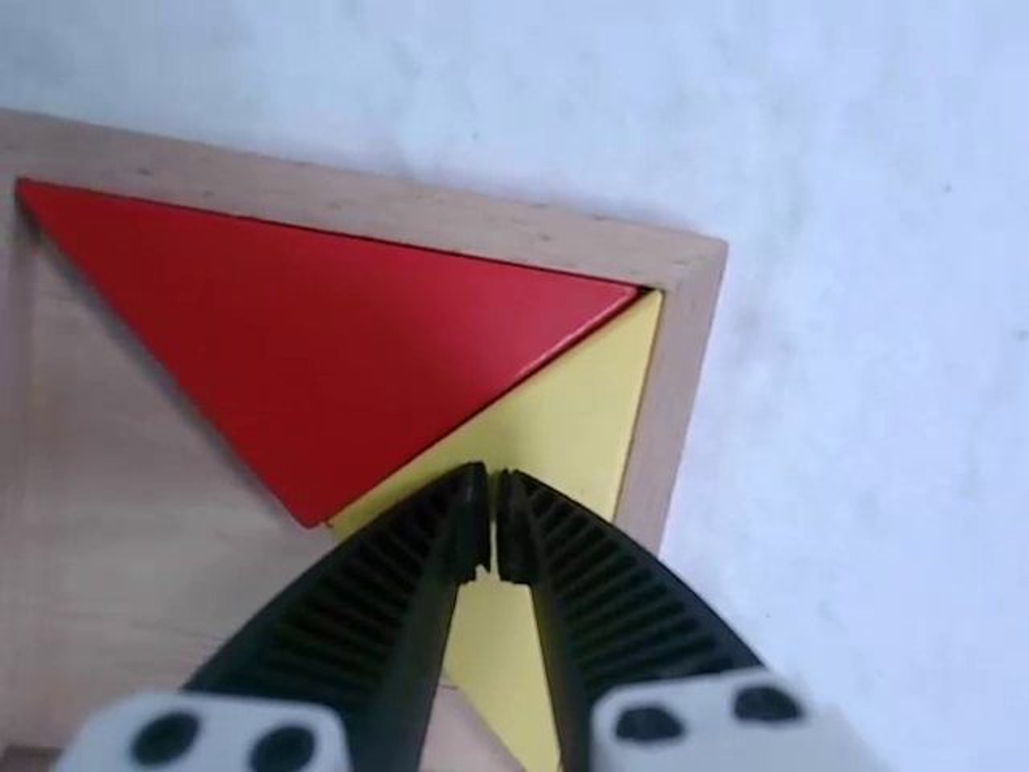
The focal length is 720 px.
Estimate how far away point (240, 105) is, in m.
0.115
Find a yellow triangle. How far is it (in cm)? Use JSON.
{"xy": [558, 427], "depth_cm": 12.9}
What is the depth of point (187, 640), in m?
0.131
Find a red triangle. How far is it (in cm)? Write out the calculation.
Position in the image: (333, 353)
Edge pixels: (281, 501), (327, 233)
Size in pixels = sqrt((327 - 281)**2 + (501 - 233)**2) = 272 px
Physical size ~ 4.6 cm
Depth = focal length * physical size / size in pixels = 720 * 4.6 / 272 = 12.2 cm
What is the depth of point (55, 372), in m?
0.120
